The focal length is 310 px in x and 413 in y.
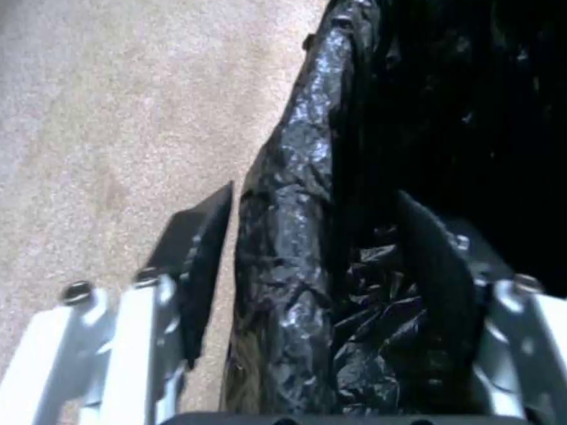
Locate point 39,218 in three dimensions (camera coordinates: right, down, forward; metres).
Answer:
(-0.285, 0.005, 0.365)

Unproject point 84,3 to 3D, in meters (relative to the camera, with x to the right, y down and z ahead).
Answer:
(-0.304, -0.239, 0.474)

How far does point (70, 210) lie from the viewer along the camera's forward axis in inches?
14.76

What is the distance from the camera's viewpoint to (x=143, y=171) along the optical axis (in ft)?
1.318

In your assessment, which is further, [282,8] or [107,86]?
[282,8]

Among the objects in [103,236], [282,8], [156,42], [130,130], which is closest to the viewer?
[103,236]

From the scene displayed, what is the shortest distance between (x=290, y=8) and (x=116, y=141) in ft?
1.064

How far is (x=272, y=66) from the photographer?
1.597ft

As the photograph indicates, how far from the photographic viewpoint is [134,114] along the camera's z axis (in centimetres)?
42.4

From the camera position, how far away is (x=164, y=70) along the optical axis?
0.453m

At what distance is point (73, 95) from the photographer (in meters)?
0.422

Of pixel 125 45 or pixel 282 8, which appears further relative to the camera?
pixel 282 8

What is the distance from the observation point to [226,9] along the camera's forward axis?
506mm

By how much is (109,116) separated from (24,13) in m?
0.193

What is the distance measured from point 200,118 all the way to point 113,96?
12.0cm

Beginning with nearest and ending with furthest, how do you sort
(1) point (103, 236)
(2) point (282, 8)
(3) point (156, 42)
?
(1) point (103, 236), (3) point (156, 42), (2) point (282, 8)

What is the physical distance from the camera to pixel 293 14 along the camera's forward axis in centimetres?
52.9

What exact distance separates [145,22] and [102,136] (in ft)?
0.524

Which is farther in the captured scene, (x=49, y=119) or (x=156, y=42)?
(x=156, y=42)

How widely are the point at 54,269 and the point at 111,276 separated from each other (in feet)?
0.200

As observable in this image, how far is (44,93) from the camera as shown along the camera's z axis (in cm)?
41.9

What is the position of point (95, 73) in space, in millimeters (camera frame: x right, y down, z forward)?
(-263, -146, 437)

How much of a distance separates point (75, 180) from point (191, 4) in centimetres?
27.0
